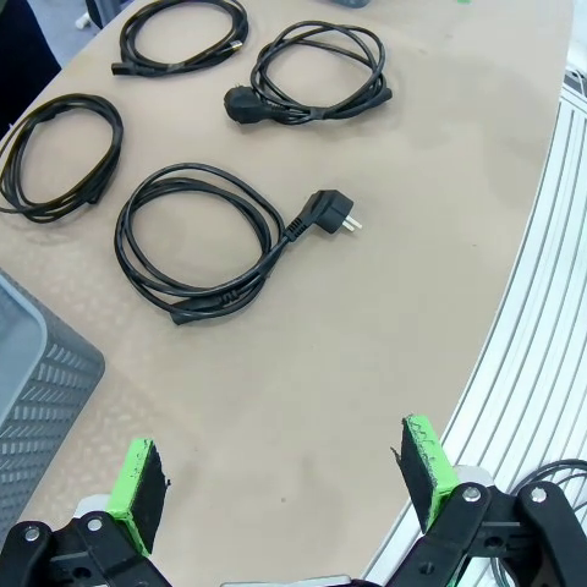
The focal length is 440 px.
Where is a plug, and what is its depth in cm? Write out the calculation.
Pixel: (328, 208)
Edge pixels: (317, 192), (323, 228)
Size in the image = sqrt((323 - 317)^2 + (228 - 192)^2) = 36 px
Physical size: about 3.4 cm
Depth = focal length * physical size / size in the image = 440 * 3.4 / 36 = 41.6 cm
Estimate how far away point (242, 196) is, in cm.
42.7
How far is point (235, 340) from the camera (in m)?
0.391
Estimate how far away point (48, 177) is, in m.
0.439
